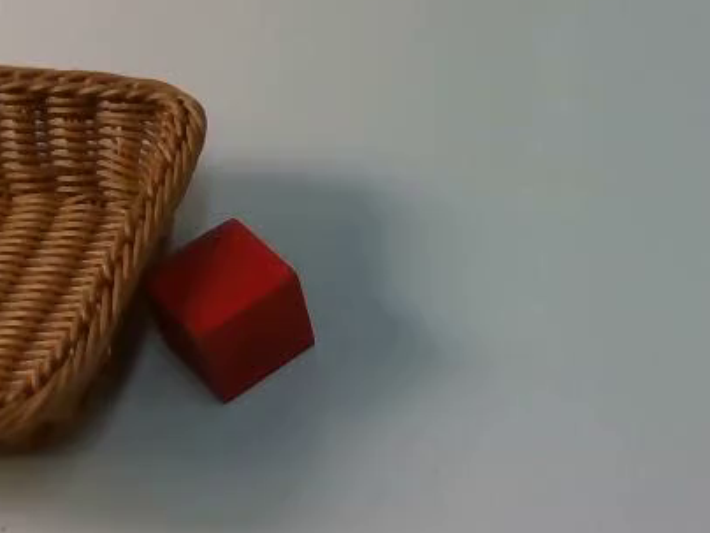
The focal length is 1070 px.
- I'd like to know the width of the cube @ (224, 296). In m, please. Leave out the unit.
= 0.066
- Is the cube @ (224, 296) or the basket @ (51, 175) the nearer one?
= cube
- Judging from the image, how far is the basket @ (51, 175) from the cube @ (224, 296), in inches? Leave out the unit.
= 6.0
